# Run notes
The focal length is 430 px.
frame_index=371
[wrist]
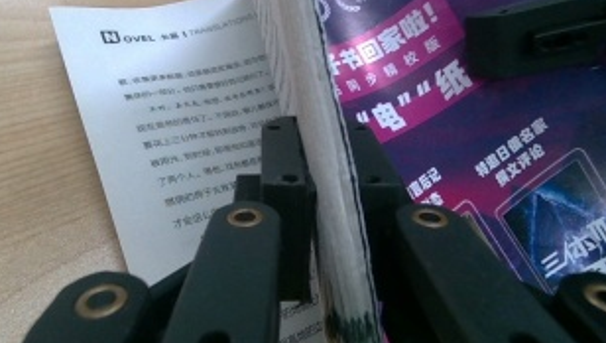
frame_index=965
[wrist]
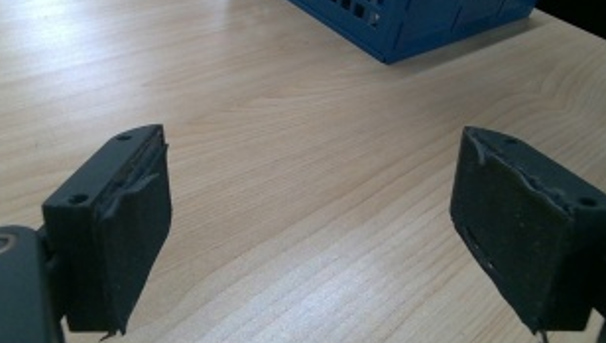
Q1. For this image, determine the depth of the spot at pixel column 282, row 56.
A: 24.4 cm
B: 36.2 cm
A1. B: 36.2 cm

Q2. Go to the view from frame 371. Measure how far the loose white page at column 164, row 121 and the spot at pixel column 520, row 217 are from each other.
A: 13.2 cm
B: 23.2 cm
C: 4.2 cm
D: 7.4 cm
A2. A: 13.2 cm

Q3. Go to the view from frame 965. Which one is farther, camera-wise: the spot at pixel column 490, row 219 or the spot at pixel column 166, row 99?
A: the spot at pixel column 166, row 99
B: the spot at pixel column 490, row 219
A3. A: the spot at pixel column 166, row 99

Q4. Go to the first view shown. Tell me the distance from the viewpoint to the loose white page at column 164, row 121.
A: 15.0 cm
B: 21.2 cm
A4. A: 15.0 cm

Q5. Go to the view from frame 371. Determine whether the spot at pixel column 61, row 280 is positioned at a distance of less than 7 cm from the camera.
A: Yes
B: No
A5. B: No

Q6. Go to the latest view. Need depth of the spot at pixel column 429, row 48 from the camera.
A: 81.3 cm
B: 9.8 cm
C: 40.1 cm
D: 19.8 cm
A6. C: 40.1 cm

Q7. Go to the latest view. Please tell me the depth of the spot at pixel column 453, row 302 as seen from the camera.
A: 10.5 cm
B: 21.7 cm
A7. B: 21.7 cm

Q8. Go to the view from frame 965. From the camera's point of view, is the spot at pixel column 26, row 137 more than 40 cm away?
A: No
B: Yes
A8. A: No

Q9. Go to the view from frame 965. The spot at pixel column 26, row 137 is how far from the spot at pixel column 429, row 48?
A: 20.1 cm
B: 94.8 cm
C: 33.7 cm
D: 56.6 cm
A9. C: 33.7 cm

